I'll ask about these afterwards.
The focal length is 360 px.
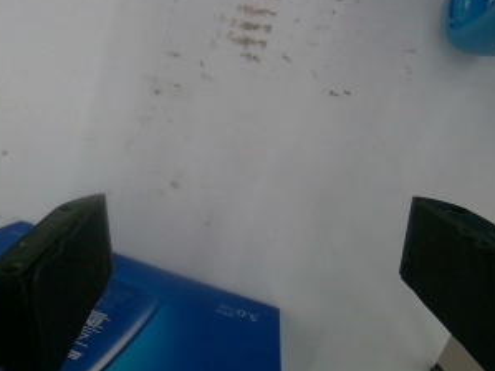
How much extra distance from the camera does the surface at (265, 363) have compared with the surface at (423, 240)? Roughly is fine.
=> Close to 14 cm.
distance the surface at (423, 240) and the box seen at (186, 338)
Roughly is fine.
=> Roughly 18 cm.
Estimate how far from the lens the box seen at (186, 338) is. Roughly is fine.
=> 23 cm.
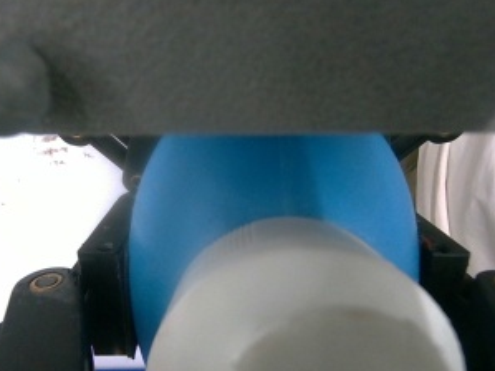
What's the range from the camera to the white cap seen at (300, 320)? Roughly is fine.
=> Close to 6 cm.
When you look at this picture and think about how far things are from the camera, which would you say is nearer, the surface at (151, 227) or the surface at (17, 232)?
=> It looks like the surface at (151, 227) is nearer.
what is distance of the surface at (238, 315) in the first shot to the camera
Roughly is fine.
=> It's roughly 28 cm from the lens.
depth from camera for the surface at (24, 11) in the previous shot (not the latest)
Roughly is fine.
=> 28 cm or so.
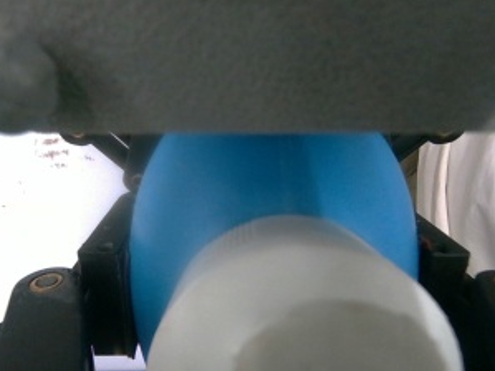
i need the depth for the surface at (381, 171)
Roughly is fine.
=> The camera is 9 cm from the surface at (381, 171).
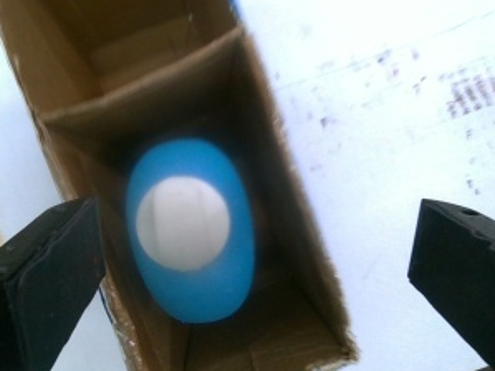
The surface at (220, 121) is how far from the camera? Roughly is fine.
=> It's about 31 cm away.
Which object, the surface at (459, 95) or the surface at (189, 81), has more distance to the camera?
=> The surface at (459, 95).
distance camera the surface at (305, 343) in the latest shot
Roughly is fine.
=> 19 cm, roughly.
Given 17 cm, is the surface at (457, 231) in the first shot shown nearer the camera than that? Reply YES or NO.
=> YES
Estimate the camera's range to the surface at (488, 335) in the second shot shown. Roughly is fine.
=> I'd say 7 cm.
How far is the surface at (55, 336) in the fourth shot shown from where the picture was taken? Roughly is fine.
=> 7 cm.
